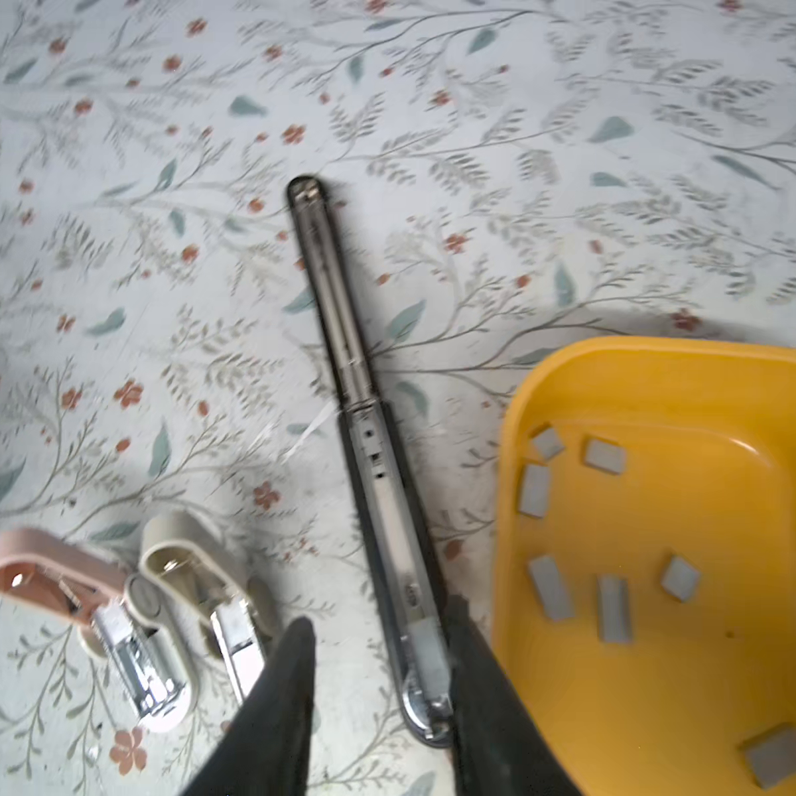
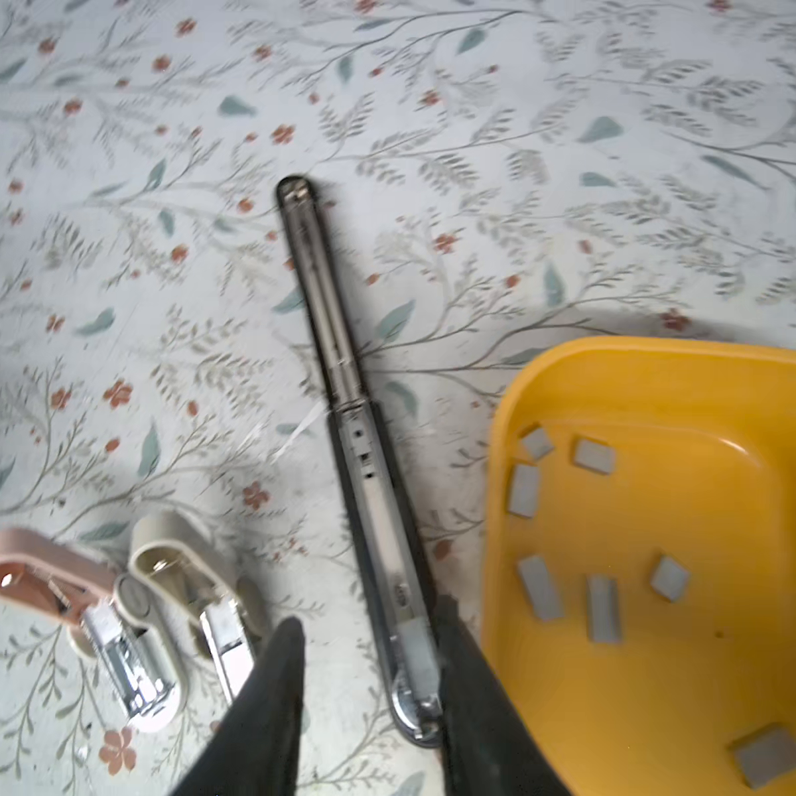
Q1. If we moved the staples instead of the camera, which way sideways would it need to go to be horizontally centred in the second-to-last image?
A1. left

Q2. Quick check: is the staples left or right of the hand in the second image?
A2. right

